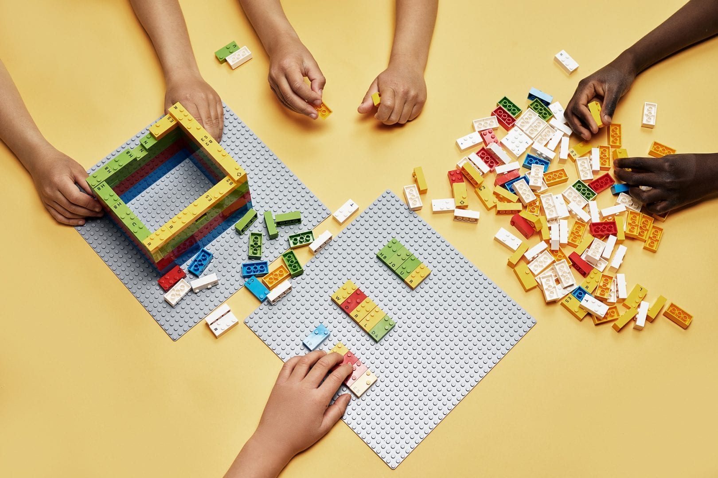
Question: Work out how far the point at column 91, row 304 is from the gray lego baseplate near column 421, row 330. Give it in inches.
Answer: Somewhere around 16.2 inches.

Question: From the camera, how far is the gray lego baseplate near column 421, row 330? Give it in inches.
Answer: Roughly 39.8 inches.

Question: What depth would a depth sensor at the camera report for the point at column 485, row 338? Give it in inches.
Answer: Around 39.7 inches.

Question: How far does the point at column 29, row 357 lie from the point of view of this shot? Give it in inches.
Answer: Its depth is about 38.8 inches.

Question: Under 70 inches from the camera, the point at column 326, row 183?
Answer: Yep.

Question: Tell me the distance from the camera to the point at column 91, row 304. Give it in inches.
Answer: It's about 39.8 inches away.

Question: Give the 3D distance separating the point at column 326, row 183 and the point at column 485, row 338. Give it in inches.
Answer: About 11.4 inches.

